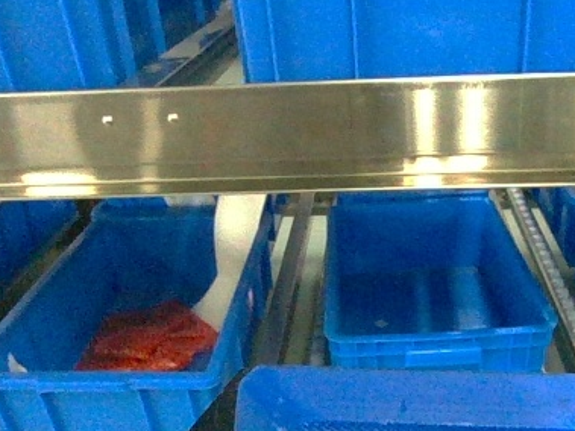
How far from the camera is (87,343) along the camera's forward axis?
1151mm

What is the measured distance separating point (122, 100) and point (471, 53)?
0.29 m

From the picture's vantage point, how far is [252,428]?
6.8 centimetres

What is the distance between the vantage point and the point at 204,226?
124.8 cm

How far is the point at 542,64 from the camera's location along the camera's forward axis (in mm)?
488

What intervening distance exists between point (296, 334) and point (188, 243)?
29.5 centimetres

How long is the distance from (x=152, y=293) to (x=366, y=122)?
0.90m

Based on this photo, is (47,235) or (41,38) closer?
(41,38)

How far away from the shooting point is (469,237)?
3.986 ft

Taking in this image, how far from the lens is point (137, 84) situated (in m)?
0.56

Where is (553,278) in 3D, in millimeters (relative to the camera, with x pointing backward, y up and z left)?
(-1212, -131, -550)

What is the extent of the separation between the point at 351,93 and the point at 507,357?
0.51 meters

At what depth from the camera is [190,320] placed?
3.791ft

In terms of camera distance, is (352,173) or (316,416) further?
(352,173)

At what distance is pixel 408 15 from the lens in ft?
1.58

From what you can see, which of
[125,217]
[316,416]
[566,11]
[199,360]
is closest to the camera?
[316,416]

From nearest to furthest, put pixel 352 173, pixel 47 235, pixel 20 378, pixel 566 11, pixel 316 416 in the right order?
pixel 316 416 < pixel 566 11 < pixel 352 173 < pixel 20 378 < pixel 47 235

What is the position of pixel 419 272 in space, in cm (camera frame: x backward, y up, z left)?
(-125.1, -12.0, -27.5)

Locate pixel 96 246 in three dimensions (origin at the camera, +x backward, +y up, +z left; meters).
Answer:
(-1.223, -0.062, 0.363)

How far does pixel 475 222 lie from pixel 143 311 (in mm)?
675

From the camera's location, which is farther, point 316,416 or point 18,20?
point 18,20

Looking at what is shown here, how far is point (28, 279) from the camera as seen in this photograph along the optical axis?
145.9 cm

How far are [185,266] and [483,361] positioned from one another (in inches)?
26.48
